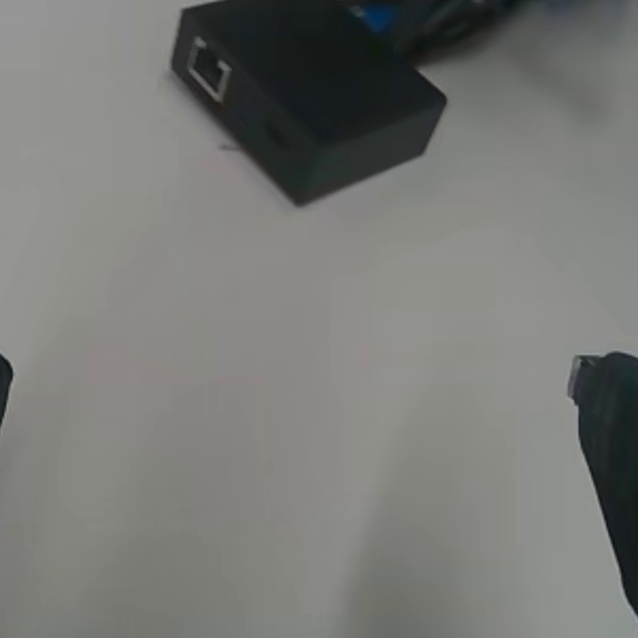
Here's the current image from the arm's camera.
> Planning a pinch grasp: is the small black box at (x=330, y=107) narrower than the 10 cm finger gap?
Yes.
